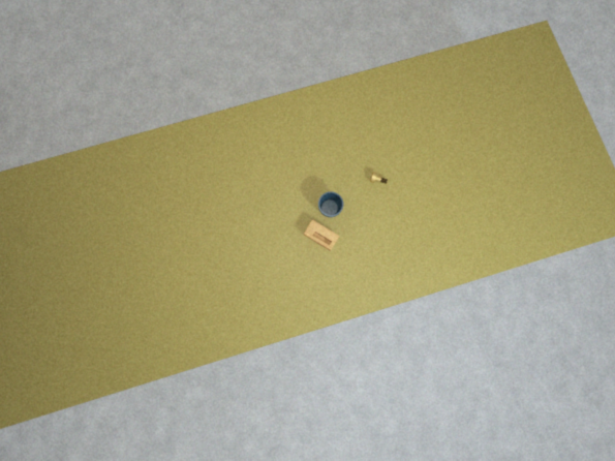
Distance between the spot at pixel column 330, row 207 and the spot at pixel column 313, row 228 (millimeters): 65
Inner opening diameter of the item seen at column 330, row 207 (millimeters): 46
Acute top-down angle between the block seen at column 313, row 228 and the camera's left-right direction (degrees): 31
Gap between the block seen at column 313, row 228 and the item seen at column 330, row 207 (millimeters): 19
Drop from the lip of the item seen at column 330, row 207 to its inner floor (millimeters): 41
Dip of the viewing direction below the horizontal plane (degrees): 82
